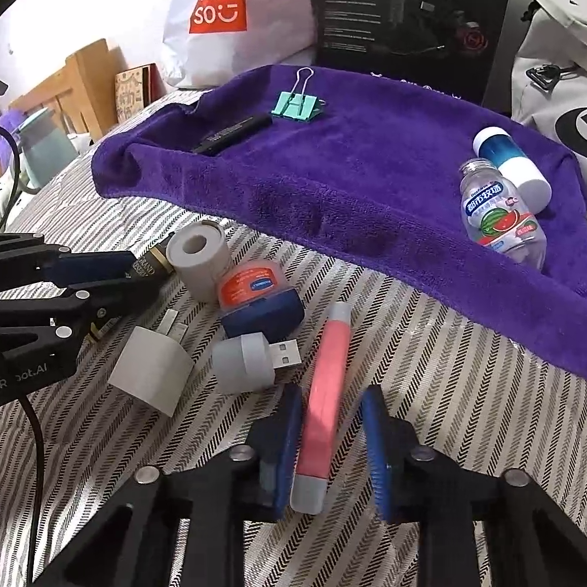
> If the arms must not cross, with one working from the image's left and the other from its right, which object goes to the right arm, the pink highlighter at pixel (310, 483) or the white charger block at pixel (153, 368)?
The pink highlighter
> Taking error as where the robot ended minus where it should be, in image x increasing rightward: if it should be at the pink highlighter at pixel (310, 483) but ended at the tape roll at pixel (198, 252), is the error negative or positive?
Negative
> A person stands in front of the camera, facing it. Which of their hands, left or right, is nearer to the white charger block at pixel (153, 368)?
Right
> If air were blown at the tape roll at pixel (198, 252) from the photo's middle outward, which way would the tape roll at pixel (198, 252) be pushed, left or right?
Left
